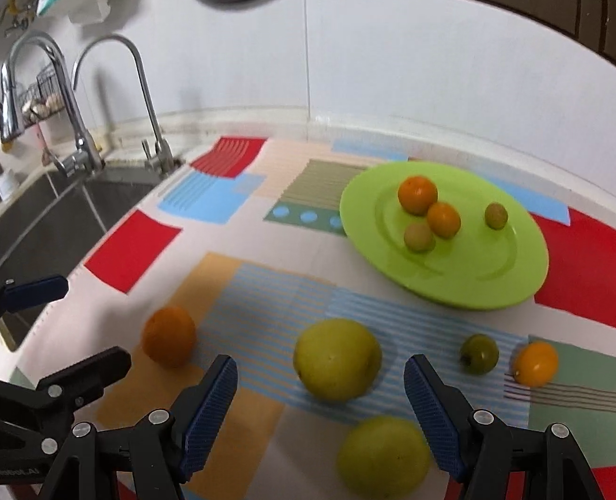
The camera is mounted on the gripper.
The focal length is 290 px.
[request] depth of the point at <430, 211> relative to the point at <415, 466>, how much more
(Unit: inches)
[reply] About 6.1 inches.
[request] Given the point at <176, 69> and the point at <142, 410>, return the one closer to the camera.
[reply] The point at <142, 410>.
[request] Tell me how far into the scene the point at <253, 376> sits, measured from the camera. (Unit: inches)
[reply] About 6.9 inches.
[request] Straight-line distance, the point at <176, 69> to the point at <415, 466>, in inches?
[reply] About 22.9 inches.
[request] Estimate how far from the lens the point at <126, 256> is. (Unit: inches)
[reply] About 10.4 inches.
